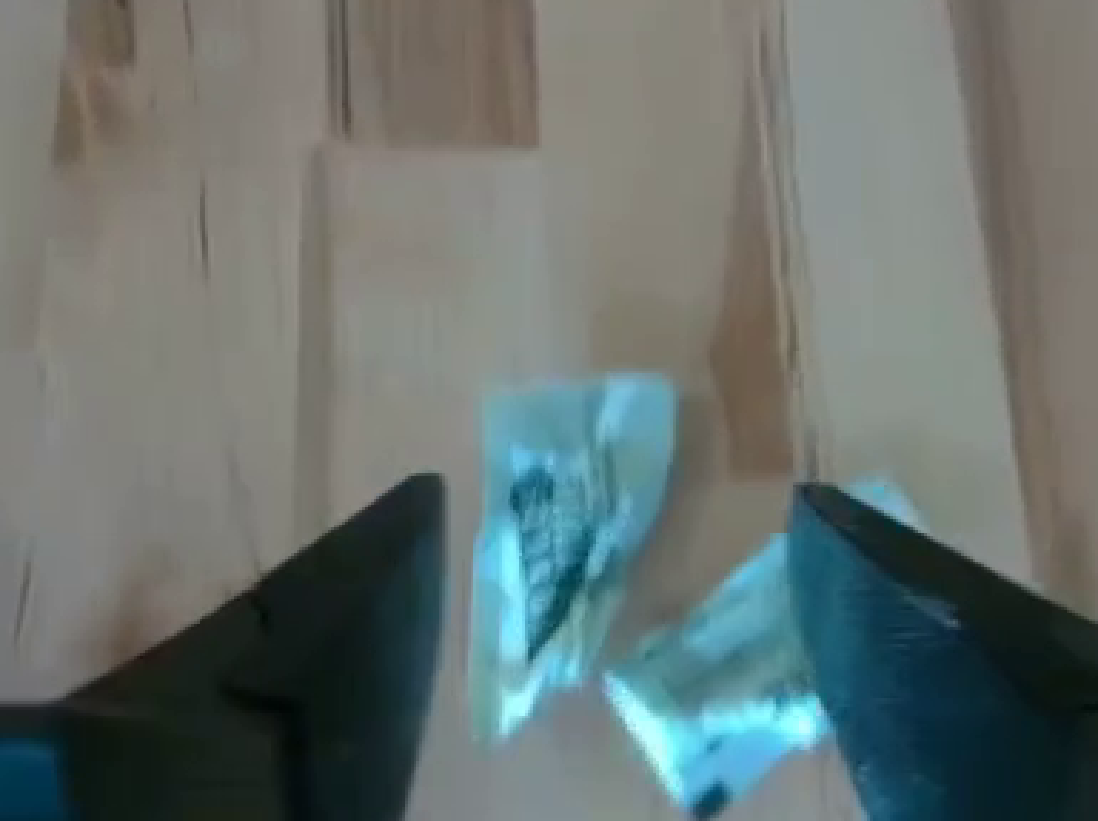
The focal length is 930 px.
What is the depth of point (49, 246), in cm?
16.1
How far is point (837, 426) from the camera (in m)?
0.17
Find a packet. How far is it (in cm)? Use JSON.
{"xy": [577, 434], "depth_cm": 15.8}
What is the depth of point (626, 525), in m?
0.16
